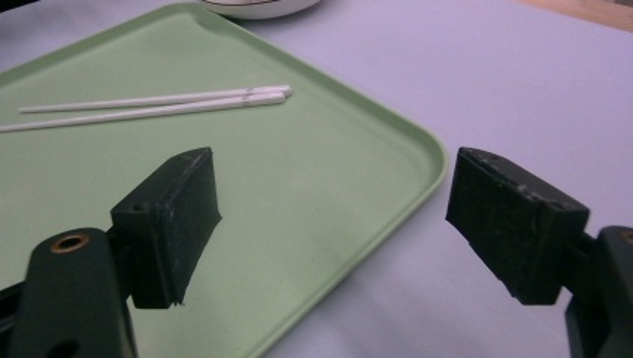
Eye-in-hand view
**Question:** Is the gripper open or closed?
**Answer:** Open, holding nothing

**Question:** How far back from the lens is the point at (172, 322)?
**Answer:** Approximately 0.161 m

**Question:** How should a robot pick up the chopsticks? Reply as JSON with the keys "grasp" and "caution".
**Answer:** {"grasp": "close the fingers across both sticks near their middle", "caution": "squeeze gently and avoid pressing down on the tray"}

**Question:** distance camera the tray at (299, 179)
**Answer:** Approximately 0.208 m

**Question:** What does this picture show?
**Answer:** Two dark gripper fingers are above a green tray with a pair of pale chopsticks on it, set on a light purple surface with part of a white dish at the top edge.

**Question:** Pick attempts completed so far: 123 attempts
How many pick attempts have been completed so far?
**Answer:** So far, 123 attempts have been completed.

